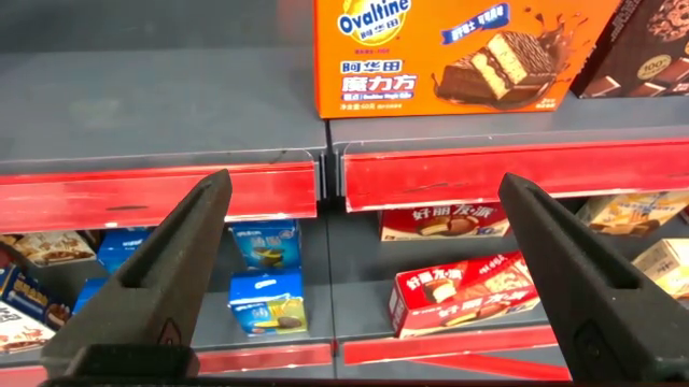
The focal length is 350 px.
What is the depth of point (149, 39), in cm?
31.5
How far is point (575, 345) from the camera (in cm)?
8.4
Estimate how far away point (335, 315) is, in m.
0.511
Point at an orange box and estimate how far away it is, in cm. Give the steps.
Pixel: (438, 57)
Endpoints: (315, 59), (586, 59)
Apparent span = 586 - 315 = 271 px
Real span ≈ 17.2 cm
Distance from the camera = focal length * real span / apparent span = 350 * 17.2 / 271 = 22.2 cm
